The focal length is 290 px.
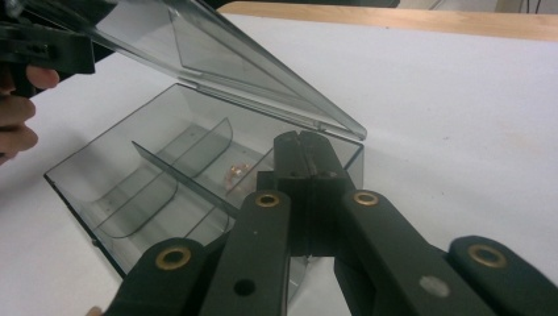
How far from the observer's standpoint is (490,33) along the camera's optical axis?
314mm

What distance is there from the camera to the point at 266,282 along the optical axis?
0.048 meters

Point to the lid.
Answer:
[217,53]

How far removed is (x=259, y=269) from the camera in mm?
50

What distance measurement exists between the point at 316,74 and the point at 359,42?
0.073m

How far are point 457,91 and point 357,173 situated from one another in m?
0.141

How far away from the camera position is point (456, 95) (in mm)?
228

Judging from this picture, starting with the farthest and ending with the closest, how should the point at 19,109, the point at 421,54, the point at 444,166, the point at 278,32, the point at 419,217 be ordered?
the point at 278,32
the point at 421,54
the point at 19,109
the point at 444,166
the point at 419,217

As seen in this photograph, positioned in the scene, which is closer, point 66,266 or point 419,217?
point 419,217

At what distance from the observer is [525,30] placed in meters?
0.301

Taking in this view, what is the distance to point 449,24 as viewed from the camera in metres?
0.347

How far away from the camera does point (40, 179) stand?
274 millimetres

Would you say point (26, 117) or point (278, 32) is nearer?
point (26, 117)

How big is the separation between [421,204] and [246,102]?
131 mm

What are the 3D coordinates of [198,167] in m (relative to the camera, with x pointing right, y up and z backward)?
(-0.065, -0.008, -0.230)

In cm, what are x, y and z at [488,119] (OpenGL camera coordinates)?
(15.1, 2.8, -20.4)

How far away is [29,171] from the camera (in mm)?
287

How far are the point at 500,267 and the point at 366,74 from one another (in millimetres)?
249
